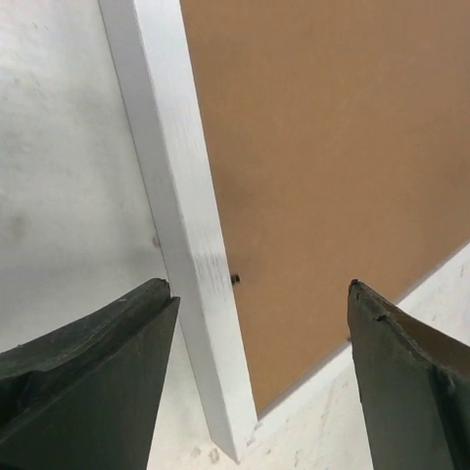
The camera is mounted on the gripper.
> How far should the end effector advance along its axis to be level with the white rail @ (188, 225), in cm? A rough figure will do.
about 3 cm
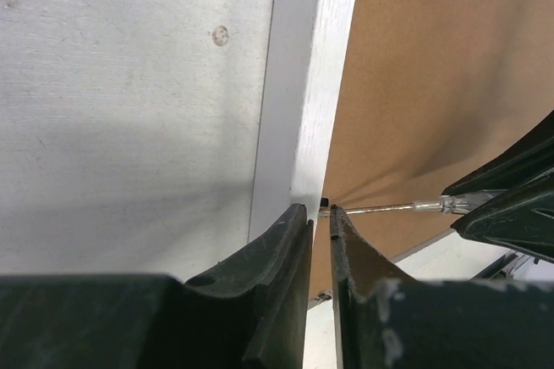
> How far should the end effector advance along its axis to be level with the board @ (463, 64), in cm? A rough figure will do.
about 12 cm
